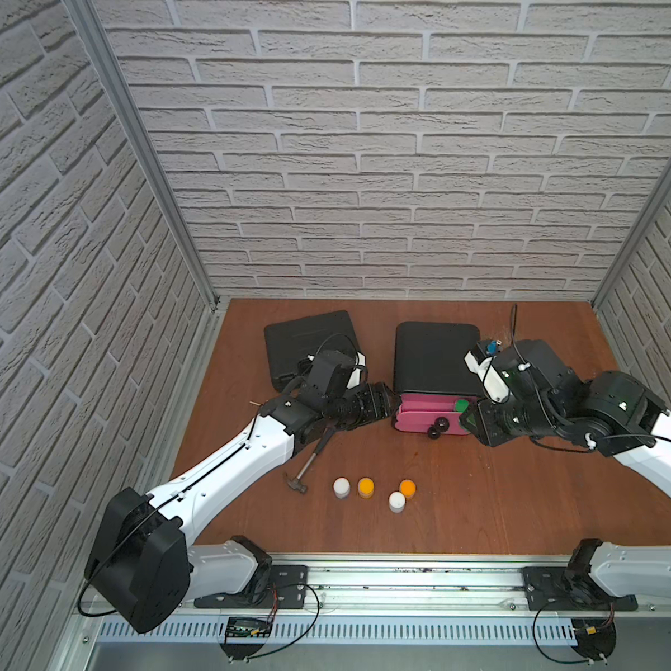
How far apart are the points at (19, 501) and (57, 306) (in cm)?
30.7
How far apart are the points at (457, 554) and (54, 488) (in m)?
0.73
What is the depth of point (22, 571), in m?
0.62
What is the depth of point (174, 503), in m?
0.44
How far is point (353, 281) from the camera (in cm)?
122.2
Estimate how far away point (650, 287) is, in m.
1.03
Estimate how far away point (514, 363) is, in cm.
47.5
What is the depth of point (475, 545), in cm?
80.7
